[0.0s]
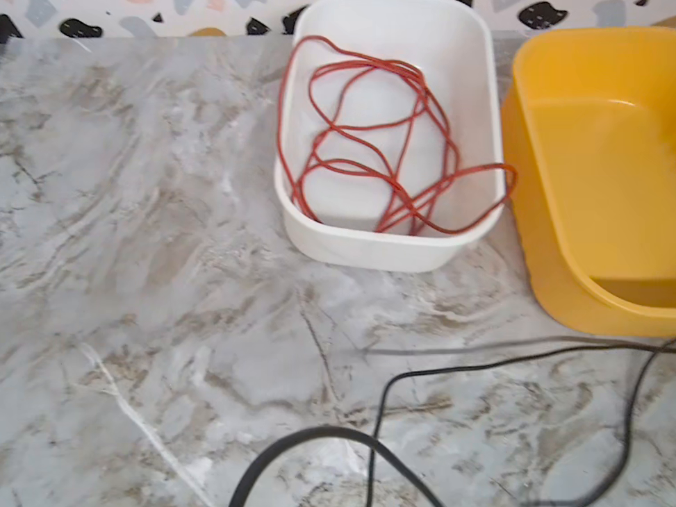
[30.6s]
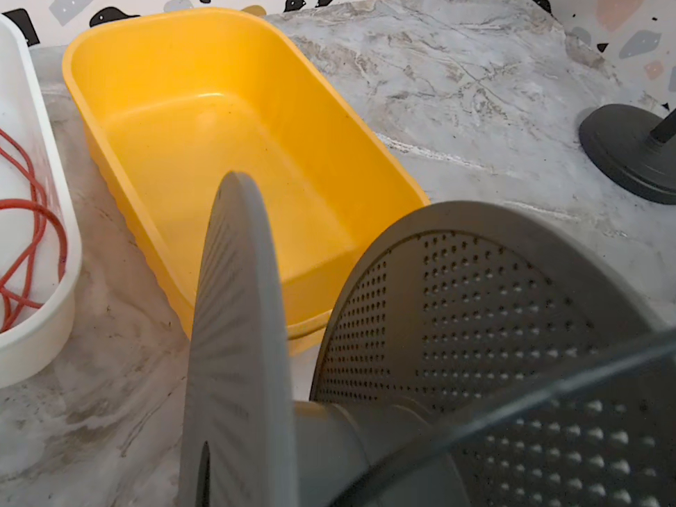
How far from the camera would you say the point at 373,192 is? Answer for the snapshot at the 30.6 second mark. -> Approximately 0.323 meters
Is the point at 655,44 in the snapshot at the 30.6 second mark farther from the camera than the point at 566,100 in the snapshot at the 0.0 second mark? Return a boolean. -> True
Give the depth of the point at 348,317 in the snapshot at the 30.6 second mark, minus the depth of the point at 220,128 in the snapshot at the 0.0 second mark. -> -0.258 meters
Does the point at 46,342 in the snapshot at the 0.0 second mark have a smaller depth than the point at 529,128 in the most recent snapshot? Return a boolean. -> True
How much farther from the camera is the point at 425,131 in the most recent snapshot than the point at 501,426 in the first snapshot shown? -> 0.103 meters
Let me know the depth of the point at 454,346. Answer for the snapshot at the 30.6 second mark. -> Approximately 0.143 meters
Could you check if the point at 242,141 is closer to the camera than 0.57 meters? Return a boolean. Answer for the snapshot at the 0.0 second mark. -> True
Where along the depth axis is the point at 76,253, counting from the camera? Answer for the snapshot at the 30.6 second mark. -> Approximately 0.199 meters
